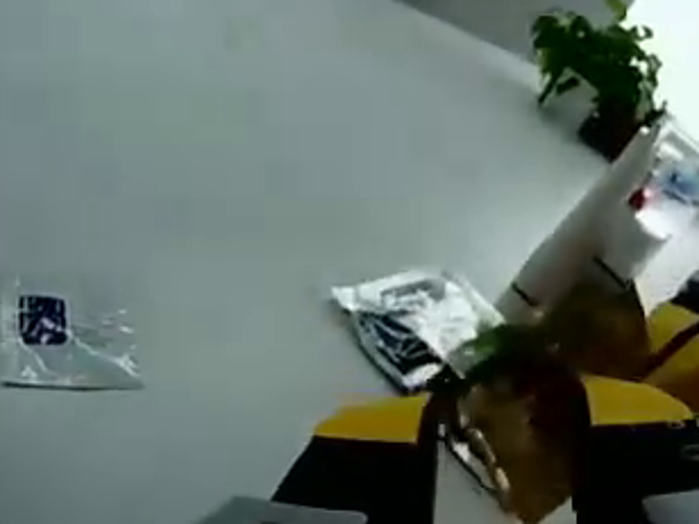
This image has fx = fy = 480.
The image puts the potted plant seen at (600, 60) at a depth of 92cm.
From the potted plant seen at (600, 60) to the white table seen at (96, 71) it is 103cm.
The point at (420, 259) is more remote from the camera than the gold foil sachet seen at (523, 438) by 23cm.
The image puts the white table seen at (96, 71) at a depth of 31cm.
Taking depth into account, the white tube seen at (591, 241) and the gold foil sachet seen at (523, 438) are 20cm apart.
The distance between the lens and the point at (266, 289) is 26cm.
